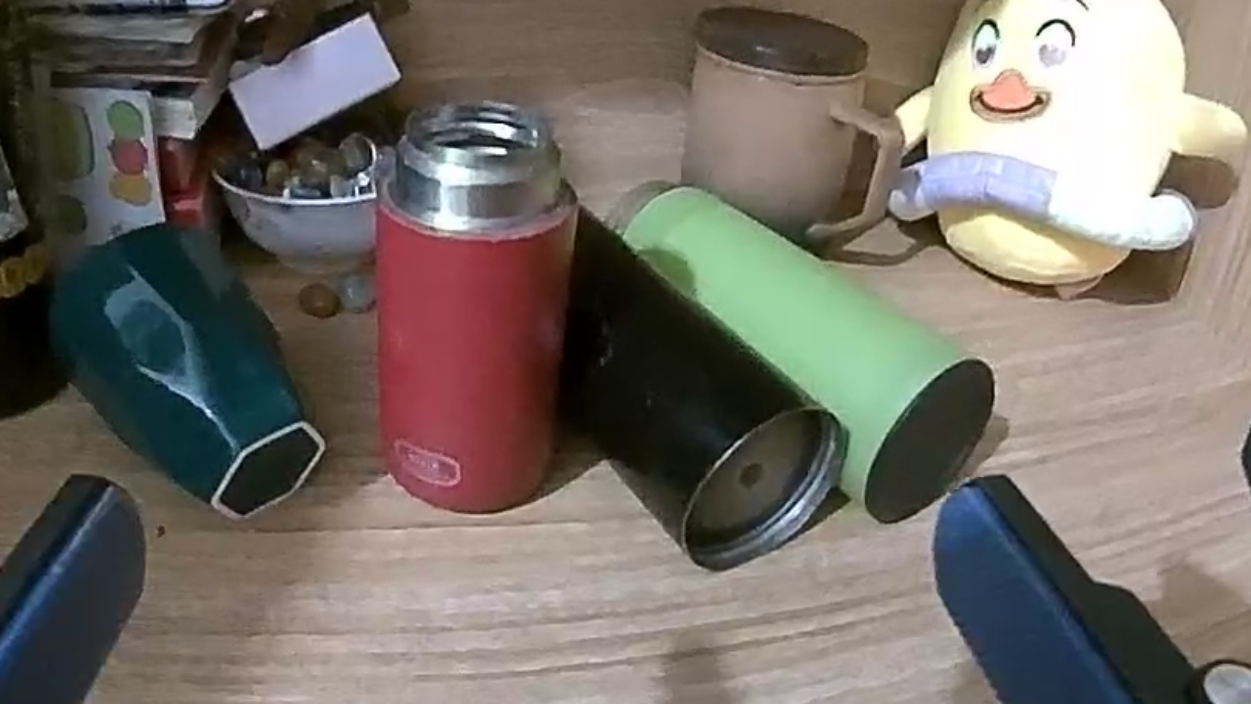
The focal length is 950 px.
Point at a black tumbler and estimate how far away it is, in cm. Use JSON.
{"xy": [732, 460], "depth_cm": 28.0}
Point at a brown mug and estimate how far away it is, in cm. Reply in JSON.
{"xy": [774, 119], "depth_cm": 45.1}
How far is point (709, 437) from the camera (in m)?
0.273
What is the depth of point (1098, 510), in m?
0.317
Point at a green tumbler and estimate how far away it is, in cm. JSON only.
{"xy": [911, 405], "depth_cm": 28.9}
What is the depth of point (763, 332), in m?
0.341
